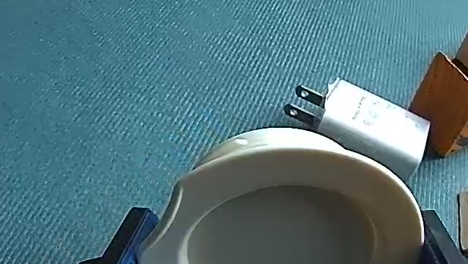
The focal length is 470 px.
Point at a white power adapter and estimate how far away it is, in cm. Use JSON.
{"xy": [370, 125], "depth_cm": 17.9}
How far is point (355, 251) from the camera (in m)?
0.11
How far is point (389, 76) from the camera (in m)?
0.24
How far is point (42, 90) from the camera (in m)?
0.19
